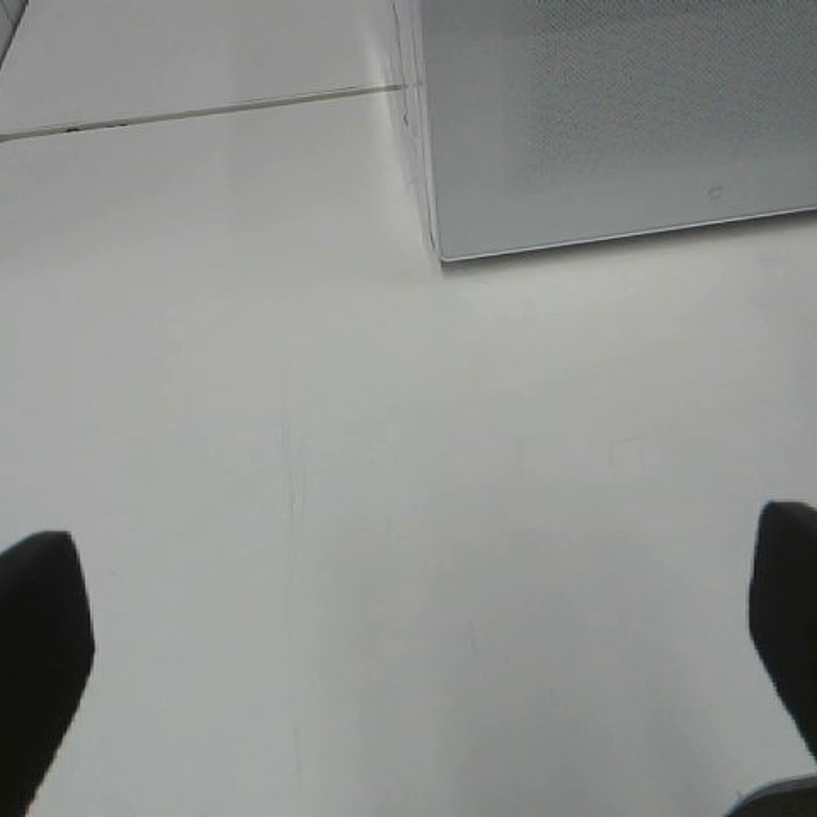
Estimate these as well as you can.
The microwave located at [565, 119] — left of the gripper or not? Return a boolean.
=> false
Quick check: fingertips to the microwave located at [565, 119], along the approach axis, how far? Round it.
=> 15 inches ahead.
